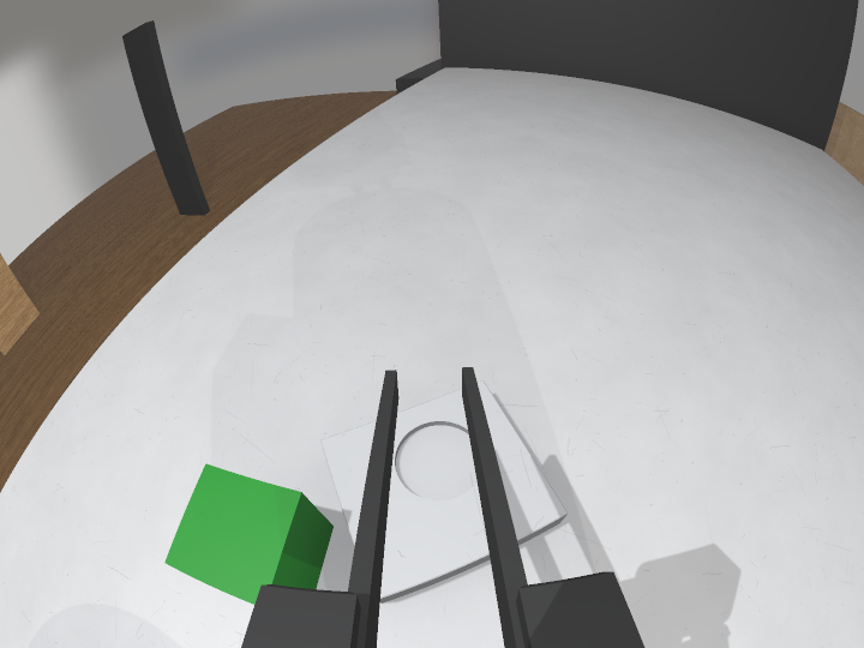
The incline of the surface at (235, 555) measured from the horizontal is 0 deg.
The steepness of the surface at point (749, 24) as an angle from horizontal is 90 deg.
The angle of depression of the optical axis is 45 deg.
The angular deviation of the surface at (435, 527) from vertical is 90 deg.
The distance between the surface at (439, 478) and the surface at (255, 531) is 8 centimetres.
